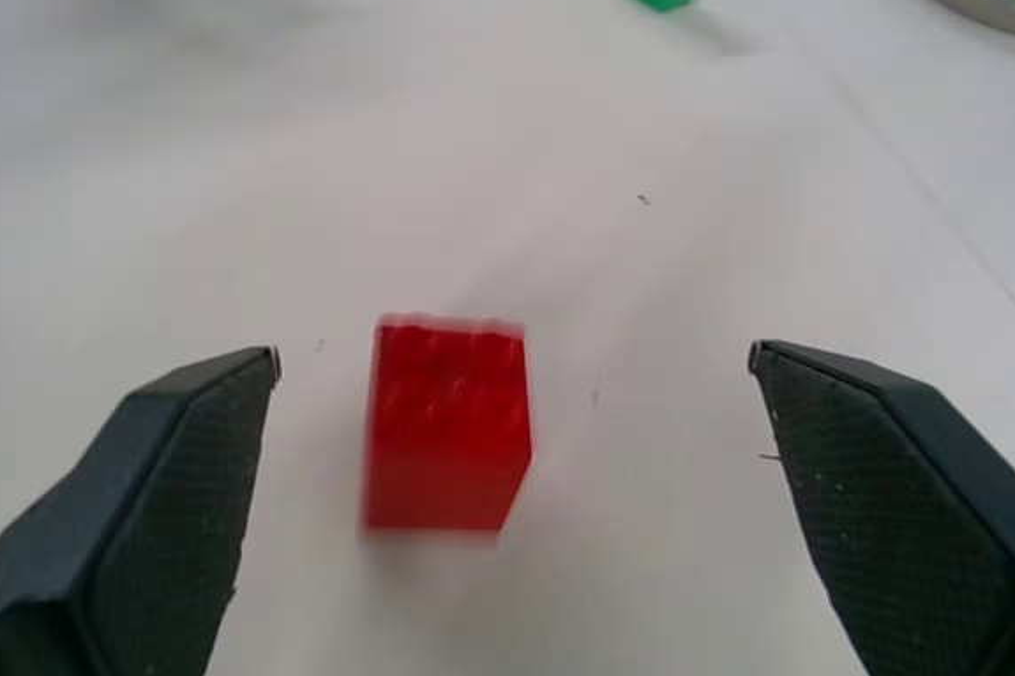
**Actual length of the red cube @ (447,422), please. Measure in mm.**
46

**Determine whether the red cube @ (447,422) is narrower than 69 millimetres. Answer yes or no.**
Yes.

